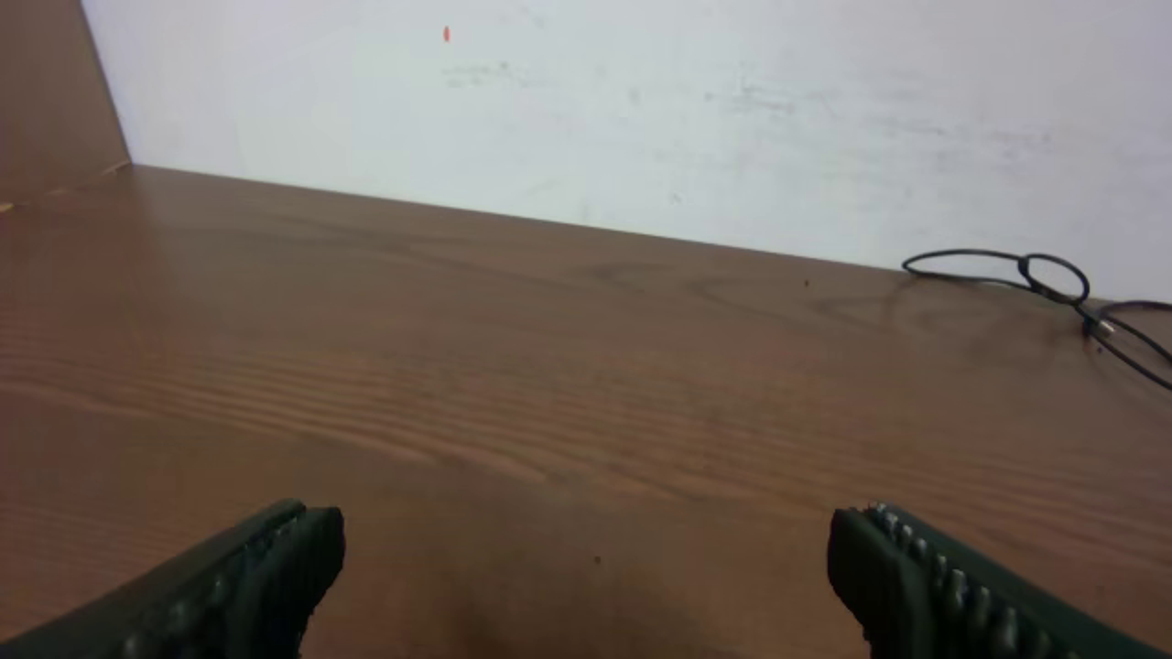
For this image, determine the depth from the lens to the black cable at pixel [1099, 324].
537 millimeters
